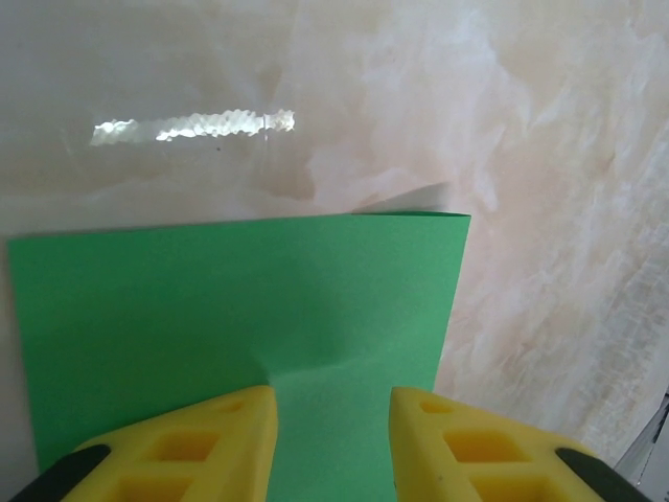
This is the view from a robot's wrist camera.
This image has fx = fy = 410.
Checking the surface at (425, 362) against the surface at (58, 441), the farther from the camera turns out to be the surface at (425, 362).
